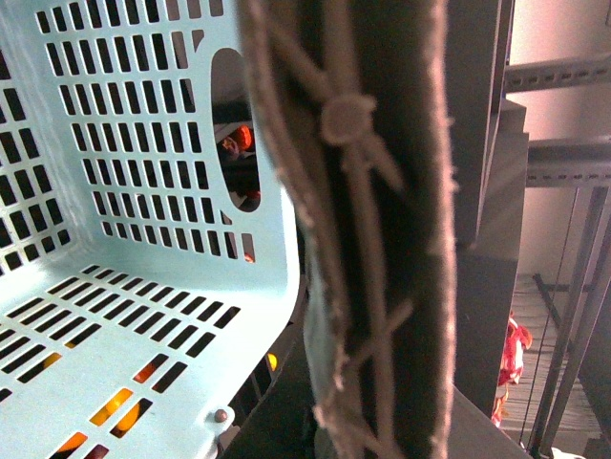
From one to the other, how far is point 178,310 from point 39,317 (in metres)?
0.095

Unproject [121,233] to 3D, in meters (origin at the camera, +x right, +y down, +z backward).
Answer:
(-0.151, -0.001, -0.311)

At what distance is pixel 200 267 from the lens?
0.295 metres

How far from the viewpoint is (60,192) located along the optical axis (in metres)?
0.304

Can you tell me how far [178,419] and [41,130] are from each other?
0.233 meters

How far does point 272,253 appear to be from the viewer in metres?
0.270

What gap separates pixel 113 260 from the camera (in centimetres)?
31.5

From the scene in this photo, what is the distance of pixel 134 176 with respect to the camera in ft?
0.943

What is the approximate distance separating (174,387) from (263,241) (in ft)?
0.353

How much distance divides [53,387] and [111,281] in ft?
0.326

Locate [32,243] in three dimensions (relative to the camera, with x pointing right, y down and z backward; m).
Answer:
(-0.212, 0.007, -0.293)

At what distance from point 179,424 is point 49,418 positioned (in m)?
0.072

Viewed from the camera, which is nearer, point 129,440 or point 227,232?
point 129,440

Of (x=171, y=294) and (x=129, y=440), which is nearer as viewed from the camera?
(x=129, y=440)

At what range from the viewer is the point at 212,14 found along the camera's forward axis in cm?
22.2

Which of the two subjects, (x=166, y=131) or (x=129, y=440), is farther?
(x=166, y=131)

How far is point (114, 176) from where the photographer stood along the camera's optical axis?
291 millimetres

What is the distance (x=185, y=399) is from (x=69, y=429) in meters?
0.059

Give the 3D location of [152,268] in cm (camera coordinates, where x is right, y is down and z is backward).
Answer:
(-12.3, 2.7, -30.5)

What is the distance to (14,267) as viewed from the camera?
28.3 centimetres

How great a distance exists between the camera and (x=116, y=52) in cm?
25.0
